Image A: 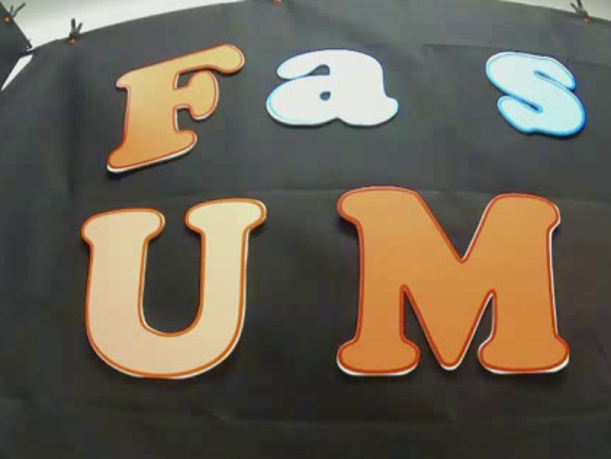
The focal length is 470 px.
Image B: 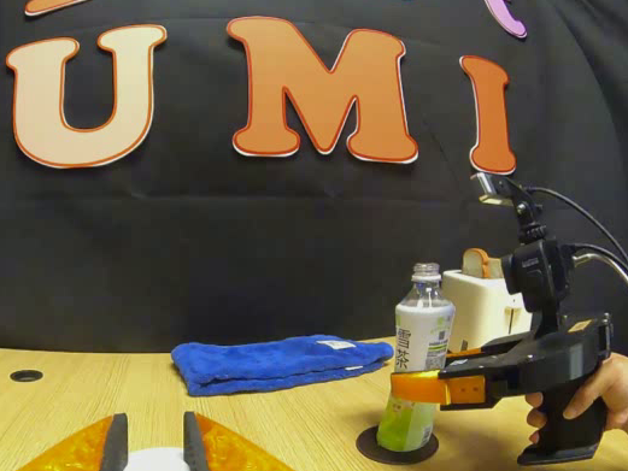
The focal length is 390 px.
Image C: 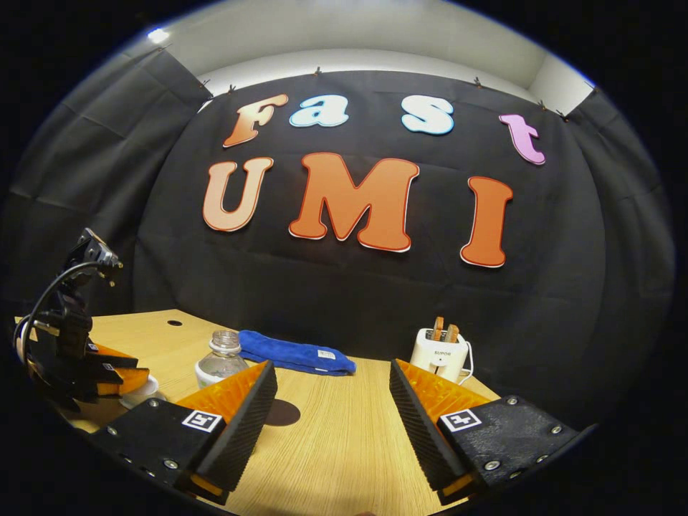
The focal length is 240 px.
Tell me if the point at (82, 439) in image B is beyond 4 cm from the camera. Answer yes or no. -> Yes
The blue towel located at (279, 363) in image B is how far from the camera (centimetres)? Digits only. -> 58.2
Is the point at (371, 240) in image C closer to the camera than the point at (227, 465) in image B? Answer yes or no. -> No
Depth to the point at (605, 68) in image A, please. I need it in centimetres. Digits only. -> 87.3
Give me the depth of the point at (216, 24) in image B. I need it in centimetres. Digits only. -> 64.6
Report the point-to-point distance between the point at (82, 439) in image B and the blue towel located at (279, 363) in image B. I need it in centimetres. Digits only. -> 51.2
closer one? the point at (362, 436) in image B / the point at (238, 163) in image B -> point at (362, 436) in image B
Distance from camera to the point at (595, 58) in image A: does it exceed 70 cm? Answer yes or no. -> Yes
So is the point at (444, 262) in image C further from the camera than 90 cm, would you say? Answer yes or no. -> No
